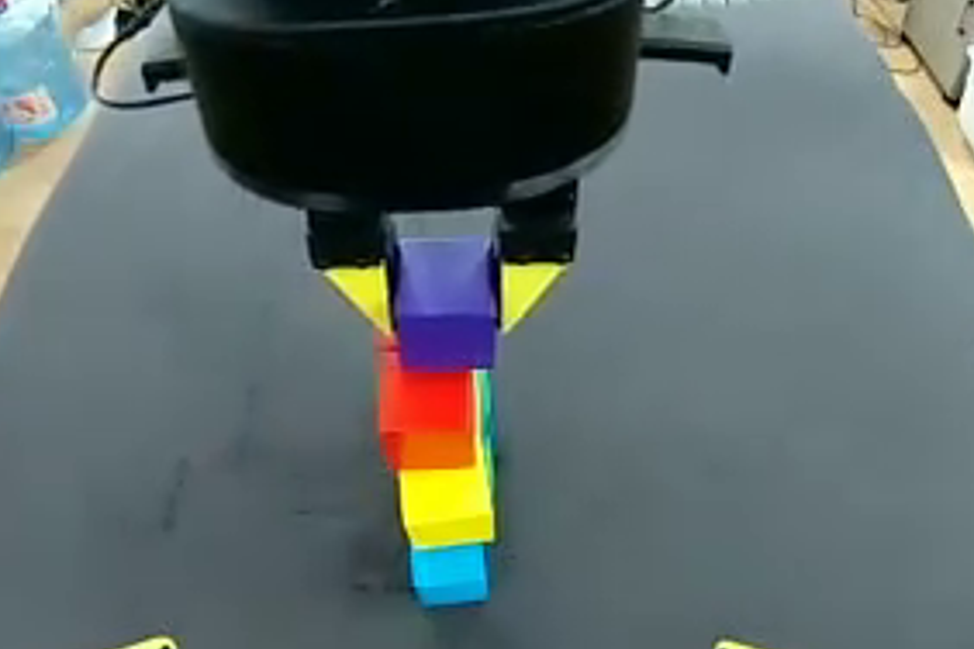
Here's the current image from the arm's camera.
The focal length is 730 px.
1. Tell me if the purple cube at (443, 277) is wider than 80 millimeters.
No
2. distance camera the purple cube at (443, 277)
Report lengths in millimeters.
223
